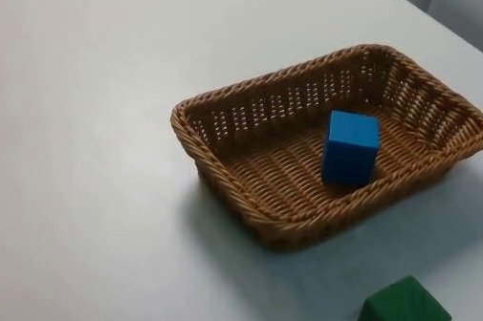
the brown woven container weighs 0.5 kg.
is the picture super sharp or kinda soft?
a bit soft
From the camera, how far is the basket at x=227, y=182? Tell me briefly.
It's about 50.1 centimeters away.
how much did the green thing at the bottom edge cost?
i can't tell its price from a photo.
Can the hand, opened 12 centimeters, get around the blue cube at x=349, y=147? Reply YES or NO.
YES
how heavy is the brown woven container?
it weighs 0.5 kg.
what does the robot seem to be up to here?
probably putting blocks in a basket
